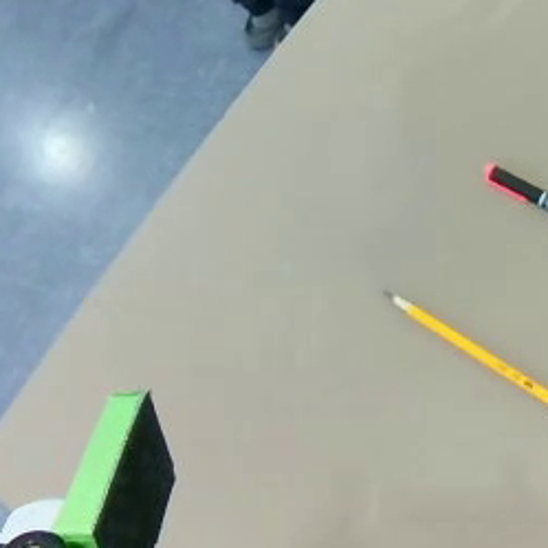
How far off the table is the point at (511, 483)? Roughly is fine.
Approximately 0 mm

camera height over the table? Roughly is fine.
Approximately 538 mm

